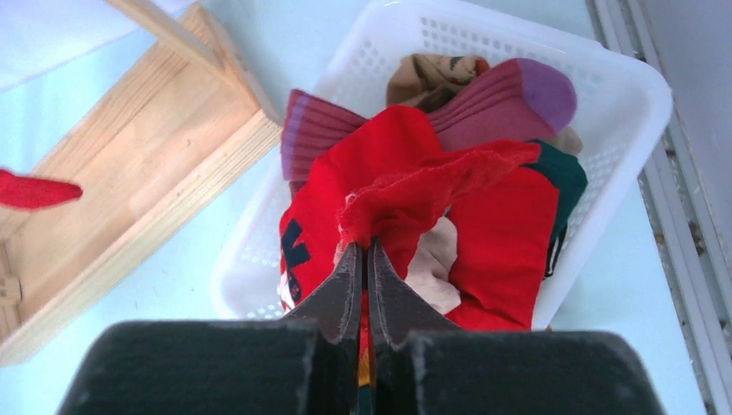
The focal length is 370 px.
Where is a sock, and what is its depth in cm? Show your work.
Position in the image: (28, 194)
Endpoints: (35, 208), (41, 178)
Apparent size = √((41 − 35)² + (208 − 178)²) = 31 px
Real size ≈ 2.7 cm
Distance from the camera = focal length × real size / apparent size = 370 × 2.7 / 31 = 32.2 cm
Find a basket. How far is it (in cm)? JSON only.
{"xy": [453, 28], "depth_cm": 32.7}
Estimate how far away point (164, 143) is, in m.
0.555
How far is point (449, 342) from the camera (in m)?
0.032
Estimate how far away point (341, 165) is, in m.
0.287
